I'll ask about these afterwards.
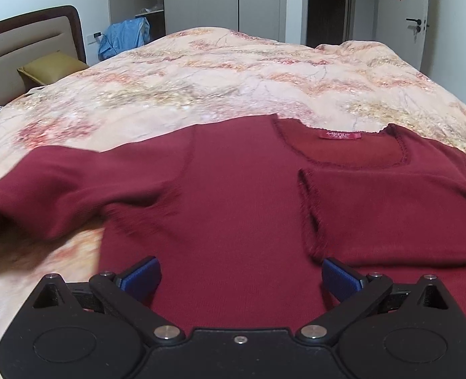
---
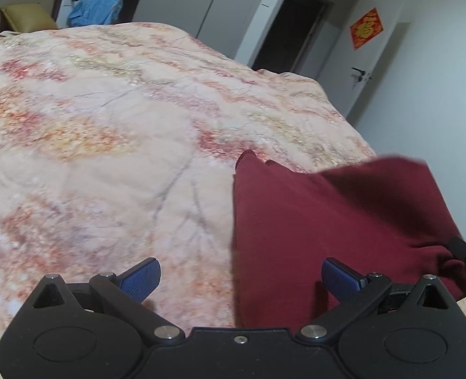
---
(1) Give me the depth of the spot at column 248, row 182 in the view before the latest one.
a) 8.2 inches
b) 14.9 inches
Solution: a)
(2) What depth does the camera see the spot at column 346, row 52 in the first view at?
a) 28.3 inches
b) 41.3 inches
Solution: b)
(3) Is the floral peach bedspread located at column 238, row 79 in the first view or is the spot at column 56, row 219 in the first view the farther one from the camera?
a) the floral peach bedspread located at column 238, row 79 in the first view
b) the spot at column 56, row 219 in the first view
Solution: a)
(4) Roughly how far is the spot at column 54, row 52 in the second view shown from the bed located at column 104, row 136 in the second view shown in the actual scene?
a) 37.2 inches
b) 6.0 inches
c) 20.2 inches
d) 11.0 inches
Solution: c)
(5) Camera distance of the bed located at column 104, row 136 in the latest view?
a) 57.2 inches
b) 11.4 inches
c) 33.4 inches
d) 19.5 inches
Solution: b)
